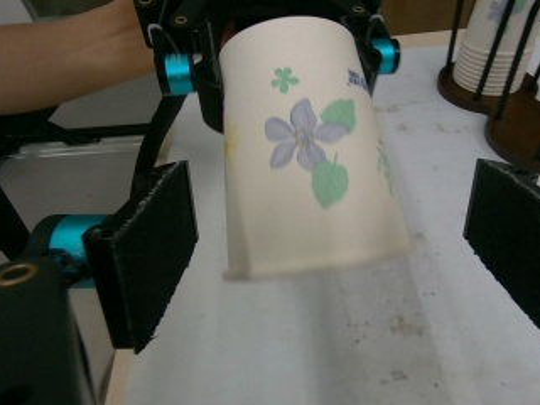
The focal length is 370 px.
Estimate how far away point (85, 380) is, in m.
0.047
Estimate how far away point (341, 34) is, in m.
0.127
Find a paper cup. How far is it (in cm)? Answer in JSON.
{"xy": [316, 220], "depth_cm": 10.5}
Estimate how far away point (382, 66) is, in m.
0.158
